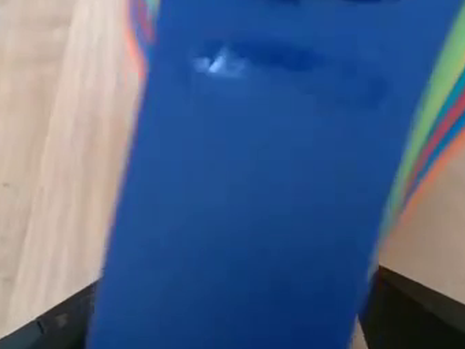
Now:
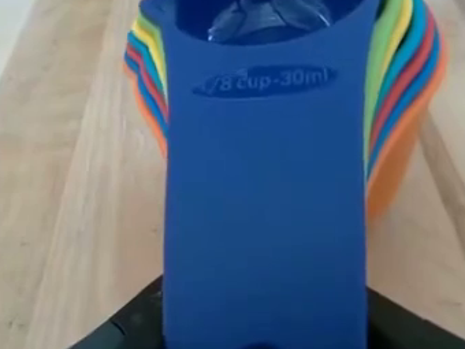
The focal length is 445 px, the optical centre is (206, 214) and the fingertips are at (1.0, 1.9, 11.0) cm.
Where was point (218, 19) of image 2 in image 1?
out of view
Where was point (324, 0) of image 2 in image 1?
out of view
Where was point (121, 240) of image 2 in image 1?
[113, 186]
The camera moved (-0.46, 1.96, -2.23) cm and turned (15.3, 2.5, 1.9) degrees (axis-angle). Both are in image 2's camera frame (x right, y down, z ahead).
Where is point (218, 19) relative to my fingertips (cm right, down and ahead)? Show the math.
In image 1: out of view, so can't triangulate
Estimated depth ≈ 9.6 cm
Right of the camera = (x - centre x) * depth / focal length = (218 - 206) * 9.6 / 445 = 0.3 cm
Down from the camera = (y - centre y) * depth / focal length = (19 - 214) * 9.6 / 445 = -4.2 cm
From the fingertips = (right, down, depth) - fingertips = (0.3, -4.2, 9.6) - (1.0, 1.9, 11.0) = (-0.7, -6.1, -1.4) cm
If I closed now, would that point be between the fingertips? no
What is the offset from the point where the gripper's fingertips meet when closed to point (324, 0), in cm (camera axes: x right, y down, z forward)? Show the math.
In image 1: out of view, so can't triangulate
Estimated depth ≈ 9.3 cm
Right of the camera = (x - centre x) * depth / focal length = (324 - 206) * 9.3 / 445 = 2.5 cm
Down from the camera = (y - centre y) * depth / focal length = (0 - 214) * 9.3 / 445 = -4.5 cm
From the fingertips = (right, down, depth) - fingertips = (2.5, -4.5, 9.3) - (1.0, 1.9, 11.0) = (1.5, -6.4, -1.7) cm
If I closed now, would that point be between the fingertips? no
